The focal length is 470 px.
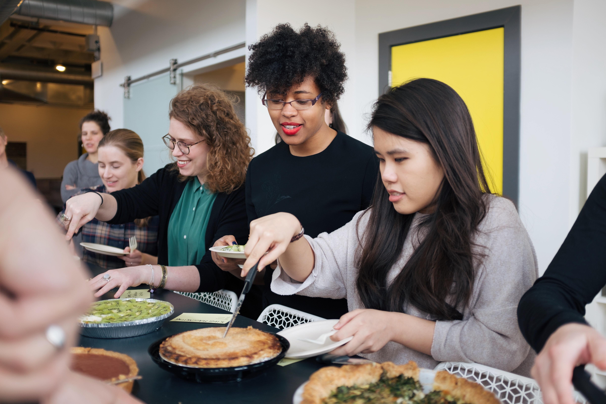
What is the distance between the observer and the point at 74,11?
5.55m

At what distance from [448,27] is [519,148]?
933 millimetres

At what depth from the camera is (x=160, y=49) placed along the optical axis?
5.17m

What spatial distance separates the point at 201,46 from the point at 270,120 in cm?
149

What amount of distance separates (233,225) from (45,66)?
32.9 feet

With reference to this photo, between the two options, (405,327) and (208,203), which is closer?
(405,327)

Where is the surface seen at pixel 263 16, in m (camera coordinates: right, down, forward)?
(-0.29, -1.34, 3.36)

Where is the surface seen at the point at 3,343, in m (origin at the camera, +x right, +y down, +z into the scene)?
(-0.16, 0.08, 0.26)

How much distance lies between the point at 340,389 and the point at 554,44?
8.20ft

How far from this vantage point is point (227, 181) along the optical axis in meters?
2.15

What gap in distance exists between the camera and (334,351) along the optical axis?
101 centimetres

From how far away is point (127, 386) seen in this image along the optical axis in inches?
31.2

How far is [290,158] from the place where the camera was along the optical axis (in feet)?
6.08

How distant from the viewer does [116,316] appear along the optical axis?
4.16 ft

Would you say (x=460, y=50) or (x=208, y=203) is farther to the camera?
(x=460, y=50)

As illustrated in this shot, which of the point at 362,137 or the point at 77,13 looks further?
the point at 77,13

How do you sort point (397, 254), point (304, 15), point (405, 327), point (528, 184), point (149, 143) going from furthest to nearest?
point (149, 143) → point (304, 15) → point (528, 184) → point (397, 254) → point (405, 327)

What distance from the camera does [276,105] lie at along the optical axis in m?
1.72

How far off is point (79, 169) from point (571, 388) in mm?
4862

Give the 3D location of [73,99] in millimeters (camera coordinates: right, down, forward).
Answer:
(-5746, -2563, 11625)

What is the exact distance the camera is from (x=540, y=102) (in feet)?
8.63

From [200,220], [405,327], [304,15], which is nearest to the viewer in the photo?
[405,327]

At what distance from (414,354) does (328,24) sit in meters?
2.85
